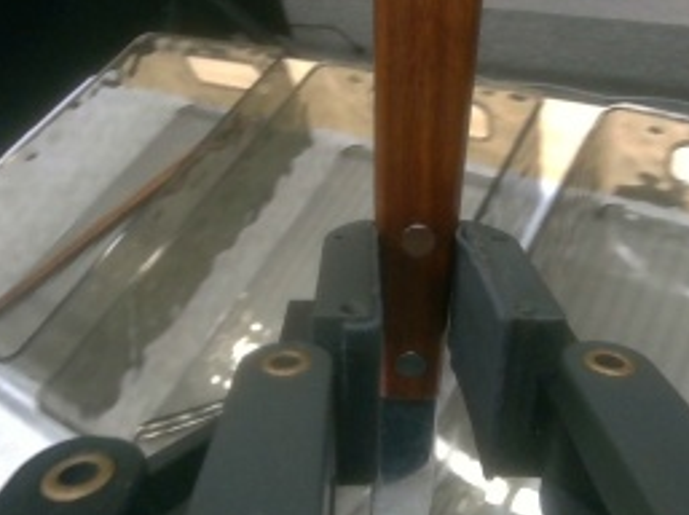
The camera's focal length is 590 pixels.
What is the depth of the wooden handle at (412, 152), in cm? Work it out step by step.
Real size ~ 1.3 cm
Endpoints: (376, 152), (465, 152)
Apparent size = 465 - 376 = 89 px
Depth = focal length * real size / apparent size = 590 * 1.3 / 89 = 8.6 cm
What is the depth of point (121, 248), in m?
0.330
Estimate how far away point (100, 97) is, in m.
0.461
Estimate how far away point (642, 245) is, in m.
0.331
